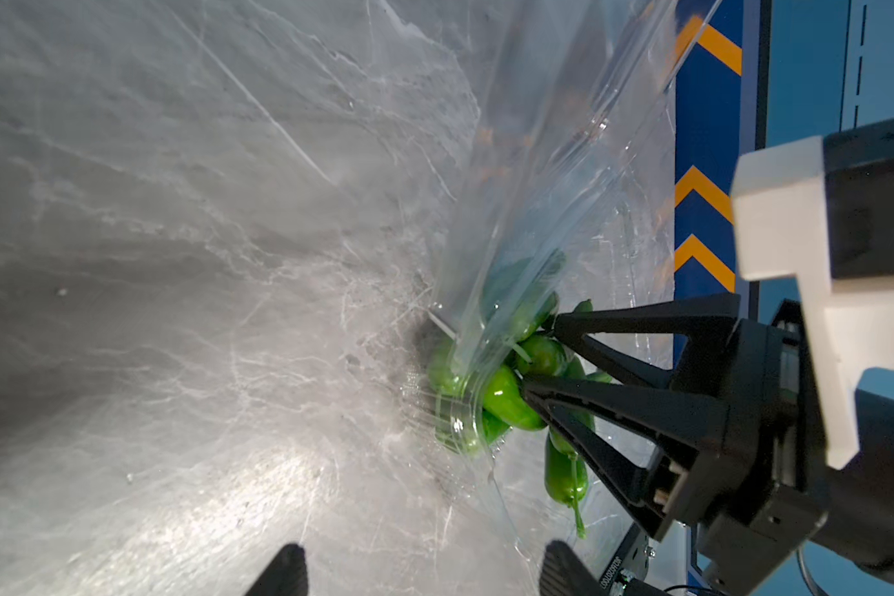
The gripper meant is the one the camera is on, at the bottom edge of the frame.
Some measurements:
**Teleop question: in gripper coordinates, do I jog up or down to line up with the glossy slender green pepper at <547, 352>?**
Move down.

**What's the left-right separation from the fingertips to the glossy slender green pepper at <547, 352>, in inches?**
Just about 2.3 in right.

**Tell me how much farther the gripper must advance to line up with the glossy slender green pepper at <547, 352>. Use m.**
About 0.120 m, forward only.

